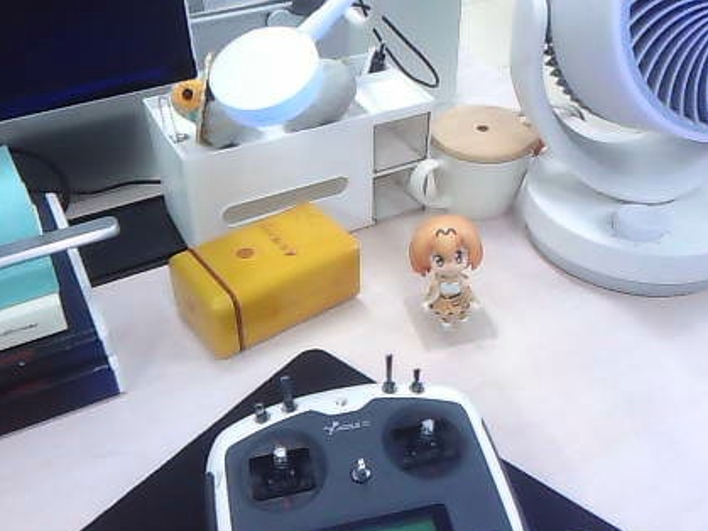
The scene depth at point <65, 60> is 53.8 centimetres.
Given point <541, 188> and point <193, 399>, the farther one from the lens is point <541, 188>.
In this image, the depth of point <590, 125> is roughly 72.9 centimetres.
The depth of point <242, 300> is 58.0 centimetres.
Point <245, 421> lies at roughly 48.1 centimetres from the camera.
In this image, the depth of point <174, 470> is roughly 52.3 centimetres.
